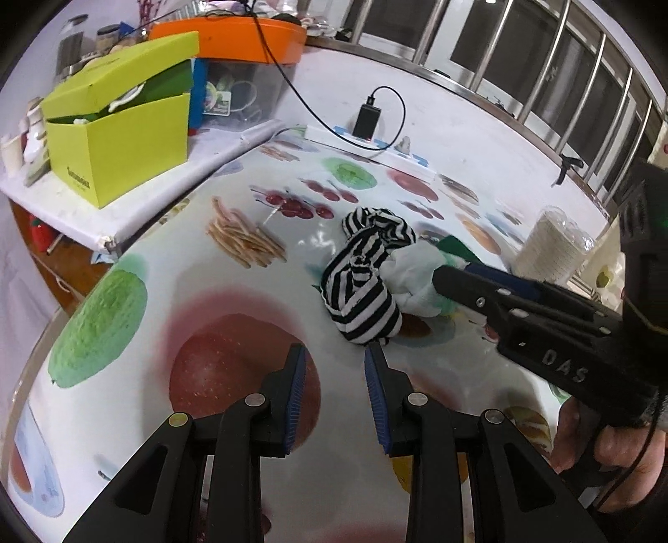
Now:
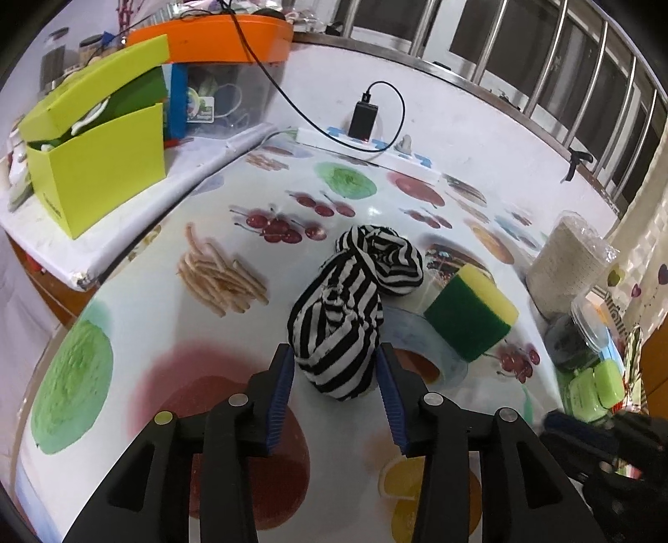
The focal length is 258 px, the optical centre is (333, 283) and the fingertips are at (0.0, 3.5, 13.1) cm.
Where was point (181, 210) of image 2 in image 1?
[206, 187]
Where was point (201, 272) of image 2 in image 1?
[229, 234]
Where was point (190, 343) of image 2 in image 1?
[218, 287]
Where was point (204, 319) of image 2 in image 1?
[232, 269]
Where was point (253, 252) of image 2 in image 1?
[272, 222]
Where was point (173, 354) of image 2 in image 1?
[203, 294]
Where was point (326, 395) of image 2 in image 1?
[352, 342]
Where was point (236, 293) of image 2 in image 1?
[259, 252]
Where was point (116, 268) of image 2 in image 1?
[146, 231]
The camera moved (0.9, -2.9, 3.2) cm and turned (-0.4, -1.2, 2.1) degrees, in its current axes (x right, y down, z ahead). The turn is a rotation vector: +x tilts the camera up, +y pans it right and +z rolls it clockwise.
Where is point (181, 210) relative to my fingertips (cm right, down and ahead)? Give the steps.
In image 1: (206, 187)
Lens distortion: too large to triangulate
Depth by eye ≈ 19.2 cm
Right of the camera ≈ -13.3 cm
Down from the camera ≈ -6.5 cm
Offset = (right, down, depth) - fingertips = (-13.3, -6.5, 19.2) - (0.0, 3.5, 13.1) = (-13.3, -10.0, 6.1) cm
Between the fingers? no
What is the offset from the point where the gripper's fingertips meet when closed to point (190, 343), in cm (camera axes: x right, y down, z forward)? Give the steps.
In image 1: (218, 287)
Lens distortion: too large to triangulate
Depth by eye ≈ 12.4 cm
Right of the camera ≈ -7.9 cm
Down from the camera ≈ 3.3 cm
Offset = (right, down, depth) - fingertips = (-7.9, 3.3, 12.4) - (0.0, 3.5, 13.1) = (-7.9, -0.2, -0.7) cm
Between the fingers? no
